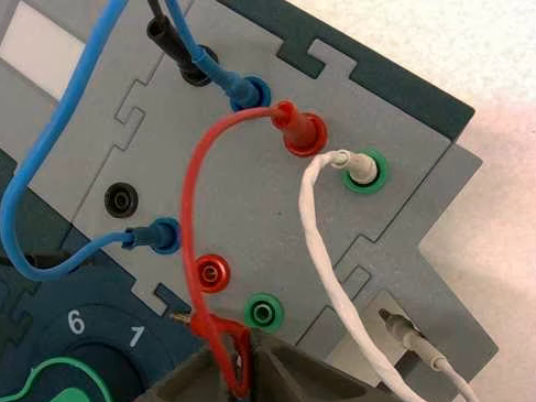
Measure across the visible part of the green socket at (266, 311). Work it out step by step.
Physical size ≈ 1.4 cm
Edges: (244, 307), (283, 315)
Size in pixels = √((283 - 244)² + (315 - 307)²) = 40 px
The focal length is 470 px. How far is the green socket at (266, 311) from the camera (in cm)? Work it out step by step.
Depth = focal length · physical size / size in pixels = 470 · 1.4 / 40 = 16.4 cm
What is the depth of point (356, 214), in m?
0.149
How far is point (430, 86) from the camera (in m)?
0.138
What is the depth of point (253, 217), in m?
0.162
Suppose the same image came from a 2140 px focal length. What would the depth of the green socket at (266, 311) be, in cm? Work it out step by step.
Depth = focal length · physical size / size in pixels = 2140 · 1.4 / 40 = 74.9 cm
